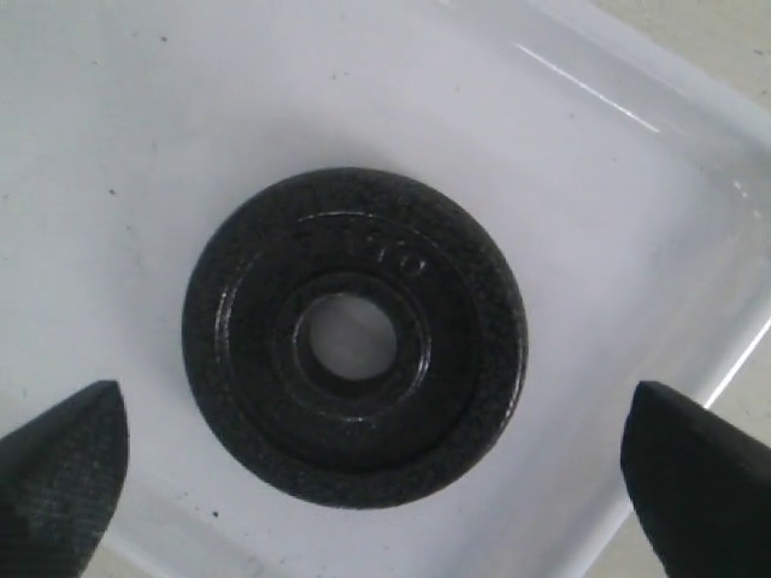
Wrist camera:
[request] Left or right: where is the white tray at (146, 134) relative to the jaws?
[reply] left
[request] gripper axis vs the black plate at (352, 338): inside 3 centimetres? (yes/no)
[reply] yes
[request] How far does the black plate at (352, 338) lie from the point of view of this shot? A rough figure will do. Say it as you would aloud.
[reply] seventeen centimetres
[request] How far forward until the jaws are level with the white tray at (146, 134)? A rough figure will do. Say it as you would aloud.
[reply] eight centimetres
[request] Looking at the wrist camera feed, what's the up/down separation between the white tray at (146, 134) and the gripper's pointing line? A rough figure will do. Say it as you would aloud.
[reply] five centimetres up
